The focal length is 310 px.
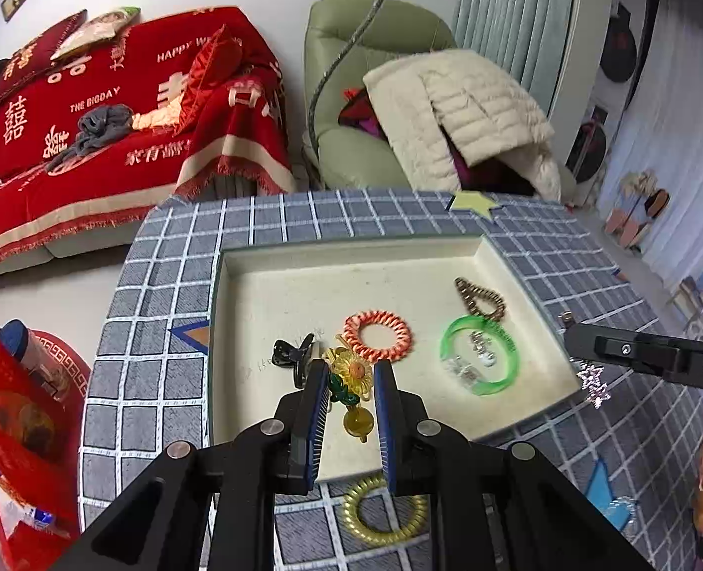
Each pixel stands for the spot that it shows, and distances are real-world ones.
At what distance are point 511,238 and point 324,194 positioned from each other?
27.7 cm

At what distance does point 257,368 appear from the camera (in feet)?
0.742

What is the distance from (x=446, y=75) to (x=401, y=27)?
644mm

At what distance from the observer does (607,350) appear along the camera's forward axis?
0.114 meters

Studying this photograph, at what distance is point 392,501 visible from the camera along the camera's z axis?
0.550 ft

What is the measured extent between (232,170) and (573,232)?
825mm

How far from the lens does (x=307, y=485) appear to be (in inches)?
2.54

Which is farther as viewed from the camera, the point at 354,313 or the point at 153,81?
the point at 153,81

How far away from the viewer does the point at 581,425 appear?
0.206 meters

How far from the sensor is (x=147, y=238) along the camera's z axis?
31.9cm

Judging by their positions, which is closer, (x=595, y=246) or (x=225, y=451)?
(x=225, y=451)

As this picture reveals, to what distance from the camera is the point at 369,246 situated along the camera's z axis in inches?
12.26

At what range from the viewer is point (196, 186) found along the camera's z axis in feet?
2.479

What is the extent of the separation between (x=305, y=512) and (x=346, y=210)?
34.2cm

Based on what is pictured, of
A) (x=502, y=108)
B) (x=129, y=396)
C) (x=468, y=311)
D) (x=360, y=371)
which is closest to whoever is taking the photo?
(x=360, y=371)

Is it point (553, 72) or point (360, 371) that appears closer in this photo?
point (360, 371)

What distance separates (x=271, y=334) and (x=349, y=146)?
0.594 meters

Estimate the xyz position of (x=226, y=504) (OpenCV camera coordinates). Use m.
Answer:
(-0.027, 0.047, 0.049)

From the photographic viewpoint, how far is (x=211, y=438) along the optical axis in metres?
0.155

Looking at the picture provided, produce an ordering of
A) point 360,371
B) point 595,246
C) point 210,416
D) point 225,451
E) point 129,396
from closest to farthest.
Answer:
point 225,451 → point 360,371 → point 210,416 → point 129,396 → point 595,246

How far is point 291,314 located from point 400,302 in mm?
103

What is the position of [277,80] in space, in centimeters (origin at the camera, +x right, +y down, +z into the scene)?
(-34.0, -94.1, 115.5)

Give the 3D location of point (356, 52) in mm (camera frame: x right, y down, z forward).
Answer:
(21, -912, 949)
